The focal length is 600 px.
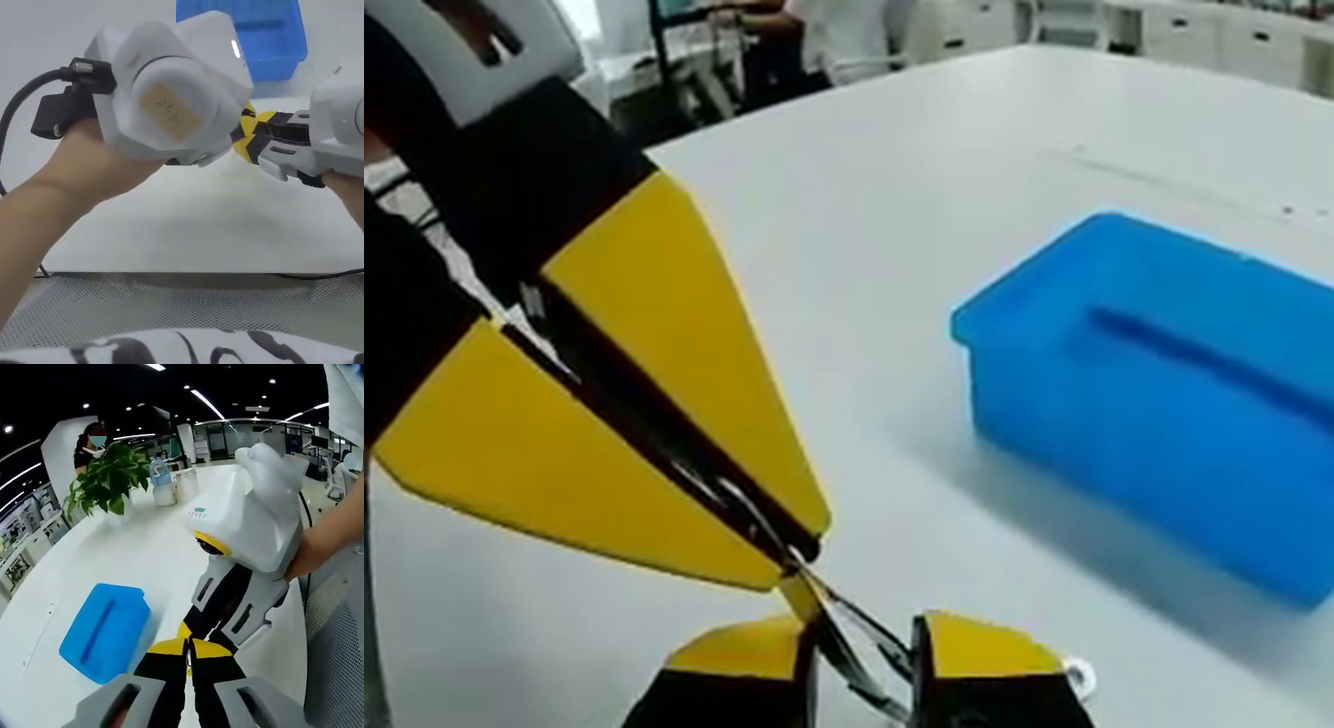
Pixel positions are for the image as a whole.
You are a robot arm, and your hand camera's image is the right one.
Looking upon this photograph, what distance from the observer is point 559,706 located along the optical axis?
15.8 centimetres

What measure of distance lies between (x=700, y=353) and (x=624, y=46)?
451.3 cm

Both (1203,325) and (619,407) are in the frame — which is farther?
(1203,325)

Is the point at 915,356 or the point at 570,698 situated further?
the point at 915,356

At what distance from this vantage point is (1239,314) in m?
0.22

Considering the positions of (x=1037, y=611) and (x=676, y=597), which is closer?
(x=1037, y=611)

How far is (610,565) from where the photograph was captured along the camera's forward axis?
206 millimetres

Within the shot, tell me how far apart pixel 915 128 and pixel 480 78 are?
584 mm

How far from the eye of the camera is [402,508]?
238 mm

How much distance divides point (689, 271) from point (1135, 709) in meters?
0.17

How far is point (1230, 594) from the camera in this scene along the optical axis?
0.513 feet

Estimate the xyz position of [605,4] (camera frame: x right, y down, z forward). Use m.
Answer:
(-1.754, -2.513, 3.416)

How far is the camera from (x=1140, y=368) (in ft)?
0.81

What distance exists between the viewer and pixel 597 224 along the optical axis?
61 millimetres

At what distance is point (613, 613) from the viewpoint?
0.618 feet

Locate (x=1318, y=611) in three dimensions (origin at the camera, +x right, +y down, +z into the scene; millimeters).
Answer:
(154, 86, 140)

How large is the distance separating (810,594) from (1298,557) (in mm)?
151
